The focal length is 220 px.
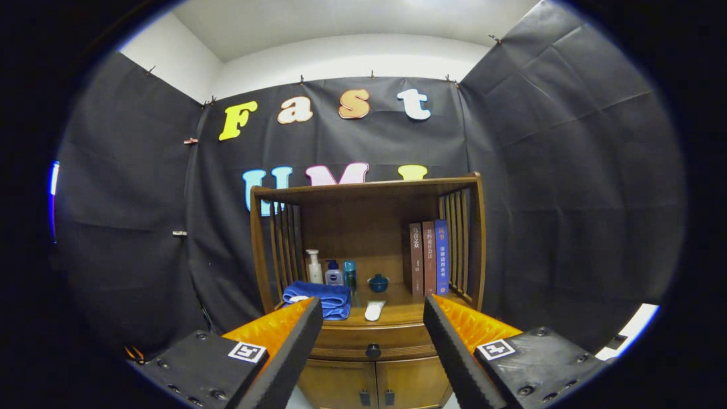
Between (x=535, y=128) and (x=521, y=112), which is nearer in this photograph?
(x=535, y=128)

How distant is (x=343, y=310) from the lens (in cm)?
49.7

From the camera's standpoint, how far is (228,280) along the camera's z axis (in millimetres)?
1095

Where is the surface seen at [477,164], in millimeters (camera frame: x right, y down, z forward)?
(674, -278, 1155)

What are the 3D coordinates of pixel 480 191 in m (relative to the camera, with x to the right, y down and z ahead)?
(0.278, -0.038, 0.467)

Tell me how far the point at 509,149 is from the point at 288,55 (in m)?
1.93

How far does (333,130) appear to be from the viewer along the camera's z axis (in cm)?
123.2

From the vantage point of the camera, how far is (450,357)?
0.07m

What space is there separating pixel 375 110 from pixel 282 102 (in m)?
0.65

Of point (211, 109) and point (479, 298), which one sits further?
point (211, 109)

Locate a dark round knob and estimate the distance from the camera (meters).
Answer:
[374, 349], 0.398 meters

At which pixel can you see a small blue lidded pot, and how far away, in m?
[378, 282], 0.681 m

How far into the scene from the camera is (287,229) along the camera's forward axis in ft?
2.24

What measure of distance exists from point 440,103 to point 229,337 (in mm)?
1602

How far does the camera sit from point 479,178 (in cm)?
47.0

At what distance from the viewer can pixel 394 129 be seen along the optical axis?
123.9 centimetres

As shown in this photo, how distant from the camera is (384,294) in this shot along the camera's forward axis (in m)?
0.66

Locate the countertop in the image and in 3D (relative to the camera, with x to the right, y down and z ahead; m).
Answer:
[401, 313], at (0.098, 0.328, 0.504)

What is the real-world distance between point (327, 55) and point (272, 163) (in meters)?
1.21

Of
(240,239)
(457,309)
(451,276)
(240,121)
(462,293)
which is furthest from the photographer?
(240,121)

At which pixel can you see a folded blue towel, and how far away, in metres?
[334, 297], 0.515 metres
